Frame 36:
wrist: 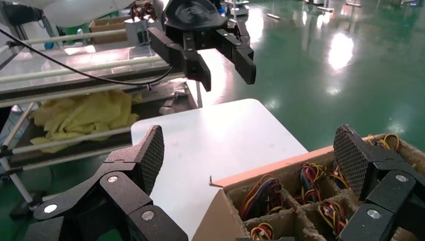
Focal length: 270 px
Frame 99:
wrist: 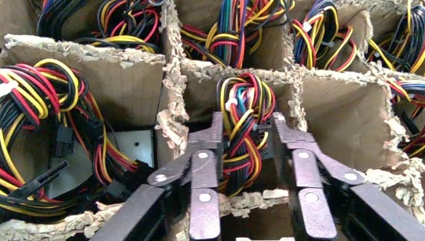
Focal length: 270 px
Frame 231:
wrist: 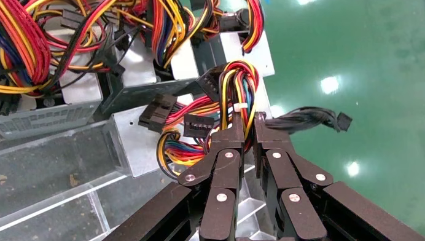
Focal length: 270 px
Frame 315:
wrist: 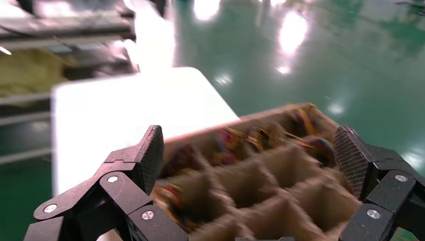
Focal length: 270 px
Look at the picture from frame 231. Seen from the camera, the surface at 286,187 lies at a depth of 3.7 inches.
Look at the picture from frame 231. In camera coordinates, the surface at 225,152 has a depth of 4.6 inches.
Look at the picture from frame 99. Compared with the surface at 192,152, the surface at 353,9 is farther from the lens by 4.8 inches.
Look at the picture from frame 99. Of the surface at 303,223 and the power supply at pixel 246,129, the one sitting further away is the power supply at pixel 246,129.
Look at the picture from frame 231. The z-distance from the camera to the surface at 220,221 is 3.1 inches.
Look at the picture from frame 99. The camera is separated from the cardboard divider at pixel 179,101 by 6.7 inches.
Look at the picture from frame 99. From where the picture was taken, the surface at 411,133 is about 9.9 inches away.
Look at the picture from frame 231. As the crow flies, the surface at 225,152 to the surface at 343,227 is 2.1 inches.
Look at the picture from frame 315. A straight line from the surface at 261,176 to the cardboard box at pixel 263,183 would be 0.6 inches long.
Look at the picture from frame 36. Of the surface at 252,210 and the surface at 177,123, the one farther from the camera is the surface at 177,123.
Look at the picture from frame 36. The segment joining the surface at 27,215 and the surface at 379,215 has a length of 70.0 inches.
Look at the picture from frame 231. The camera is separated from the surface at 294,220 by 3.1 inches.
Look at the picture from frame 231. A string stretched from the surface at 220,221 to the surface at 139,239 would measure 0.9 inches.
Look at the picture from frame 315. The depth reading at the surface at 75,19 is 44.9 inches.
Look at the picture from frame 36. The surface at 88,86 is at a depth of 49.2 inches.
